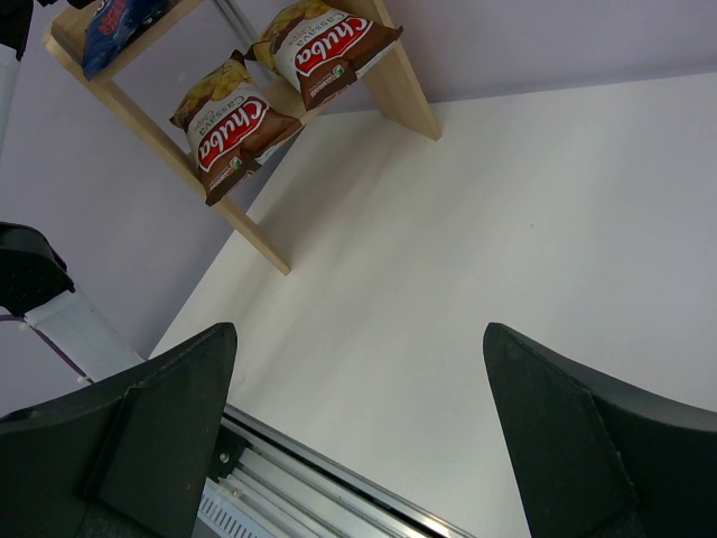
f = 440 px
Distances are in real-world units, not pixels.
> Measure the spot at pixel (342, 516) to the spot at pixel (346, 252), straight line. A rough figure will do.
about 17 inches
> Measure the spot at pixel (677, 490) to the spot at pixel (307, 37), straight line. A rough figure will do.
about 28 inches
> Measure the spot at pixel (178, 323) to the spot at pixel (538, 109), straight line. A rough figure will do.
about 32 inches
> Work out how far the spot at pixel (342, 516) is from the camera's viewpoint. A rough figure will do.
about 21 inches
